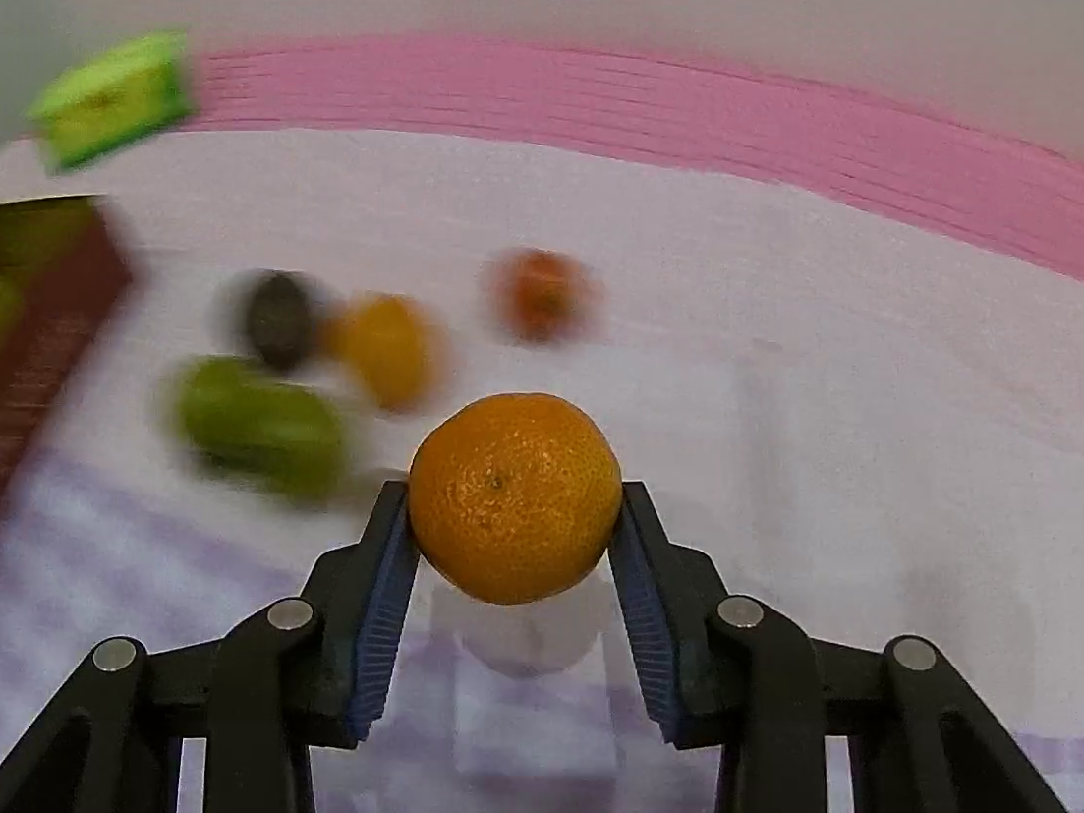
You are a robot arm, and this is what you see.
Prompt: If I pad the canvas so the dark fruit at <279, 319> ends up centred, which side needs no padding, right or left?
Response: Right.

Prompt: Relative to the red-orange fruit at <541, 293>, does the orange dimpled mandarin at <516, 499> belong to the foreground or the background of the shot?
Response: The foreground.

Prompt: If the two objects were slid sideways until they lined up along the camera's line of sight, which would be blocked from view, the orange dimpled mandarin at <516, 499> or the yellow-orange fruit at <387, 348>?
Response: The yellow-orange fruit.

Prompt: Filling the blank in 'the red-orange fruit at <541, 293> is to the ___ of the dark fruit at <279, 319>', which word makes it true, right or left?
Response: Right.

